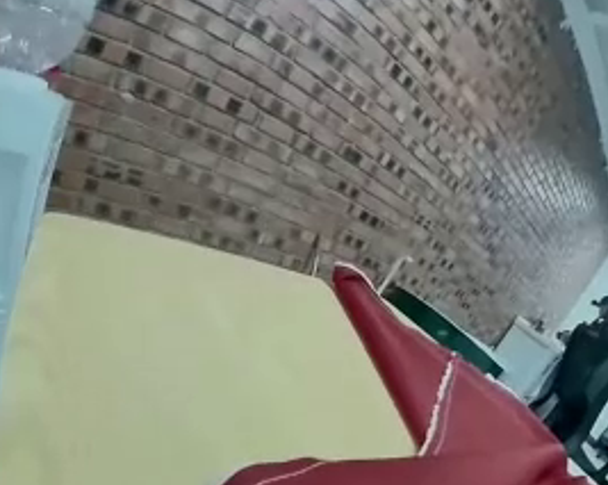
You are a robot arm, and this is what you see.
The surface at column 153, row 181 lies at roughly 106.5 cm from the camera.
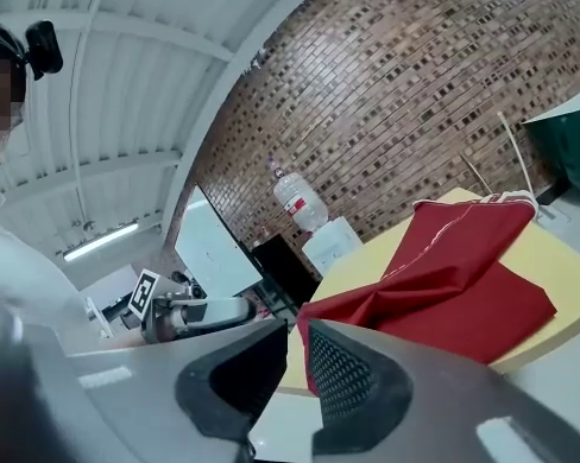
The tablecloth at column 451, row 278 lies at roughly 21.6 cm from the camera.
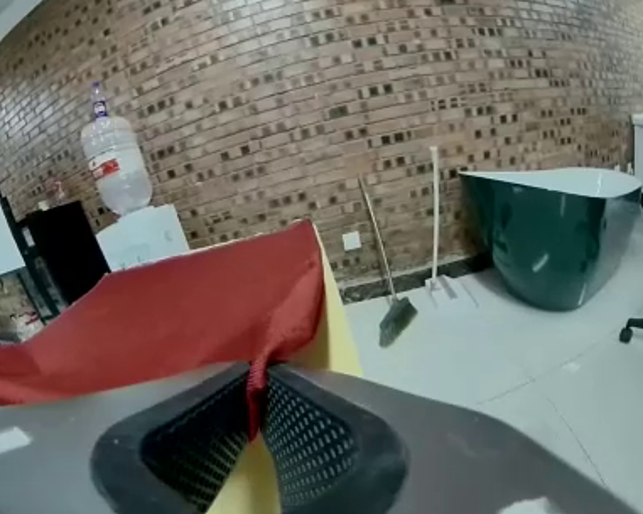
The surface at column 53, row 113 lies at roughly 84.9 cm from the camera.
